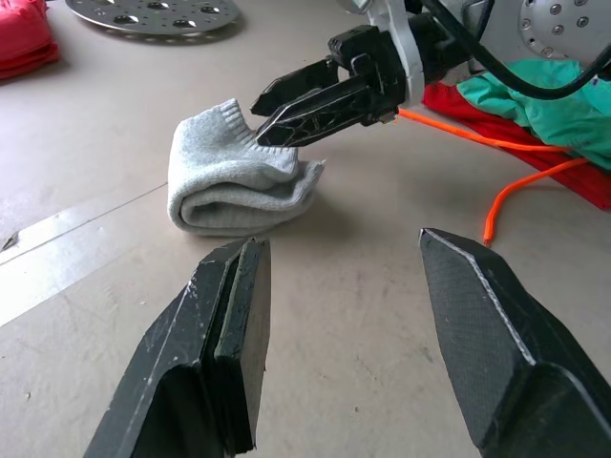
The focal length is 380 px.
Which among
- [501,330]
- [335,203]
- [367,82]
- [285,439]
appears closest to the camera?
[501,330]

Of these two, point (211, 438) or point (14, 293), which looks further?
point (14, 293)

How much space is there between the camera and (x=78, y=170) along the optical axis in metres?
0.29

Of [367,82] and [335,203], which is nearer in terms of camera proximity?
[367,82]

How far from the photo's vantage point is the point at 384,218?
0.29 m

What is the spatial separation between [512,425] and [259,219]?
0.673 ft

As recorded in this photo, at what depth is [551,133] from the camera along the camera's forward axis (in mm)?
339

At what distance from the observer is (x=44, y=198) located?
0.858ft

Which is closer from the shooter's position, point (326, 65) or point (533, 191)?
point (326, 65)

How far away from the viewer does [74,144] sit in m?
0.31

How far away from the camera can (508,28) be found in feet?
0.77

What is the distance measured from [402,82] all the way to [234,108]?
11.9 cm

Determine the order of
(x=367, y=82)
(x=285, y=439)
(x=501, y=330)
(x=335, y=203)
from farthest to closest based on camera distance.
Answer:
(x=335, y=203) > (x=367, y=82) > (x=285, y=439) > (x=501, y=330)

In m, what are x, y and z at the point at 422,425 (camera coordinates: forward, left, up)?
(0.186, -0.058, -0.099)

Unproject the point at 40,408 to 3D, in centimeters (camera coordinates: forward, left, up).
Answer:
(17.2, 12.3, -8.4)

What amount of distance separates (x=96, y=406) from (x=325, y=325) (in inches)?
4.79

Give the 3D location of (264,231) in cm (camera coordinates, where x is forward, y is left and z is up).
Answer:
(26.1, 2.8, -0.3)

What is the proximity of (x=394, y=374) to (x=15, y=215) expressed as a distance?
0.26 m

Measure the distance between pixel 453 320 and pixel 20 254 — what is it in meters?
0.25

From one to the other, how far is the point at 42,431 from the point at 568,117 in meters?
0.44

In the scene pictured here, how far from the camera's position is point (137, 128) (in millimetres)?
333

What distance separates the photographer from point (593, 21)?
0.705ft

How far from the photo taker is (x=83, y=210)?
10.19 inches
